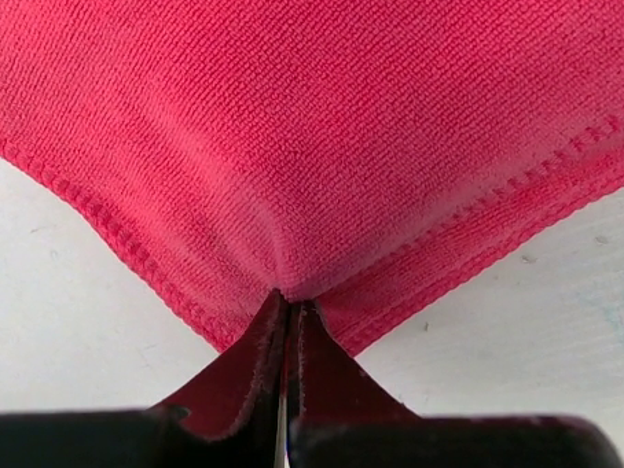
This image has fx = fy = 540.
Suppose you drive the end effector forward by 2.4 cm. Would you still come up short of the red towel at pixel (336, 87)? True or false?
False
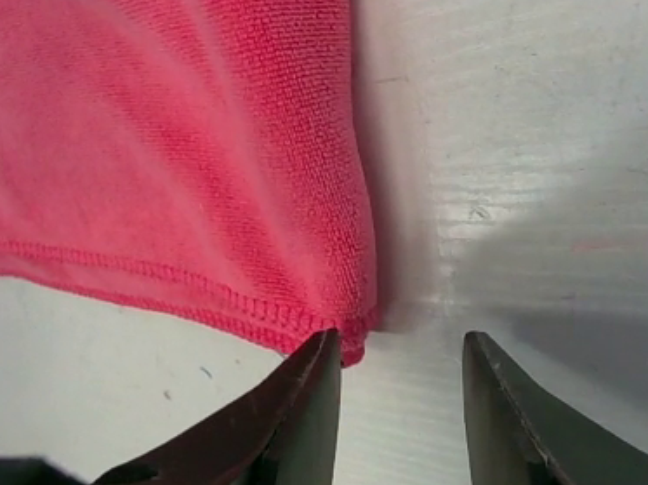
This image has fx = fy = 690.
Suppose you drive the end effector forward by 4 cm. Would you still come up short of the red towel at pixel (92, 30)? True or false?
True
